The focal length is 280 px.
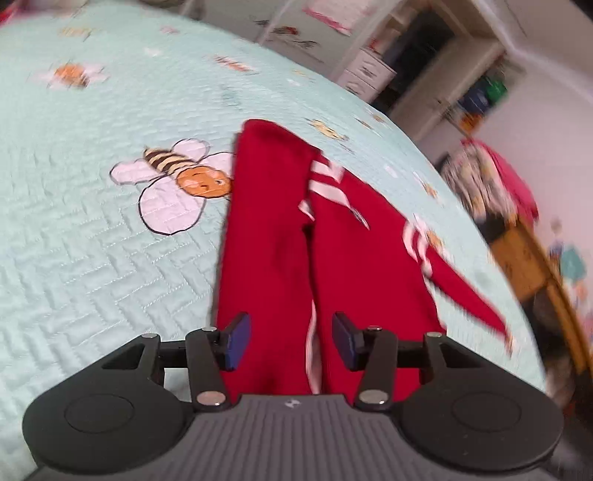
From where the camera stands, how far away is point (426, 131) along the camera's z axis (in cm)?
239.5

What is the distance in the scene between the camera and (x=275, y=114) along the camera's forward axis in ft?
1.820

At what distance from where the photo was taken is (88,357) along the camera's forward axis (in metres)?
0.140

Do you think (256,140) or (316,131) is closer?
(256,140)

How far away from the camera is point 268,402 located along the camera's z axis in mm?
62

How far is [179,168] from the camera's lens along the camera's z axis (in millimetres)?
297

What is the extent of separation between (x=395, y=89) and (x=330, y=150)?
3.532 metres

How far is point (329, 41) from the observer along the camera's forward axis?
1731 mm

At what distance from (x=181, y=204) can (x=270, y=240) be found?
101 mm

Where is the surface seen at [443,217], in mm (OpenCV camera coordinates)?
(493, -114, 786)

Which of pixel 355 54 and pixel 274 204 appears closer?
pixel 274 204

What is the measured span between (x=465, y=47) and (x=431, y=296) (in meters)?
3.386

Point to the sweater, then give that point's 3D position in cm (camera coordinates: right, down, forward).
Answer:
(270, 229), at (-2.1, -2.4, 29.0)

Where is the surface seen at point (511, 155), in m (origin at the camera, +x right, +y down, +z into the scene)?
(1.960, -0.863, 1.742)

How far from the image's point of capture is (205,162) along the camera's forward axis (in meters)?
0.329

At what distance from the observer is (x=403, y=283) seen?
369 millimetres

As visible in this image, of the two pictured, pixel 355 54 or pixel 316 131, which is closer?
pixel 316 131

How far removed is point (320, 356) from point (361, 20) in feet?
8.040
